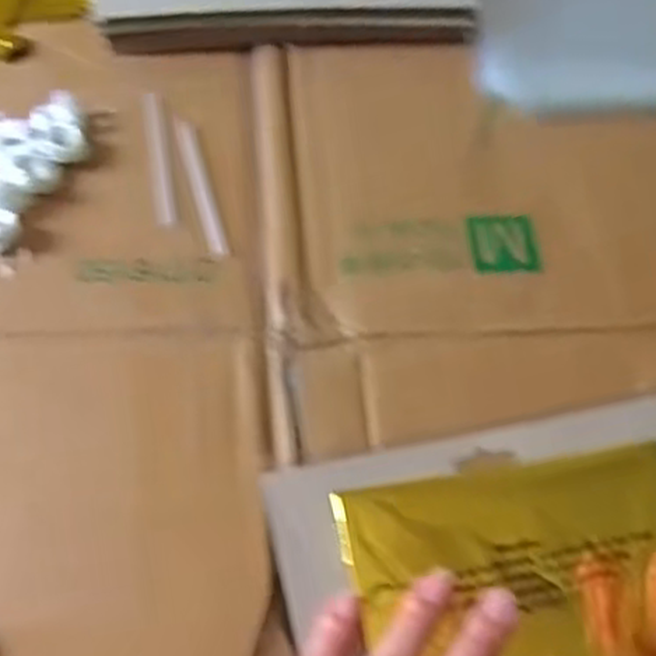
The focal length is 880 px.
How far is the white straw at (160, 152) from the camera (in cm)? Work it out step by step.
Edges: (151, 92), (168, 228)
Real size ≈ 6.6 cm
Size in the image = √((168 − 151)² + (228 − 92)²) = 137 px
Depth = focal length × real size / size in the image = 880 × 6.6 / 137 = 42.4 cm
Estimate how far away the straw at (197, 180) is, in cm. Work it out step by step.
Edges: (180, 118), (220, 258)
Real size ≈ 7.1 cm
Size in the image = √((220 − 180)² + (258 − 118)²) = 146 px
Depth = focal length × real size / size in the image = 880 × 7.1 / 146 = 42.8 cm
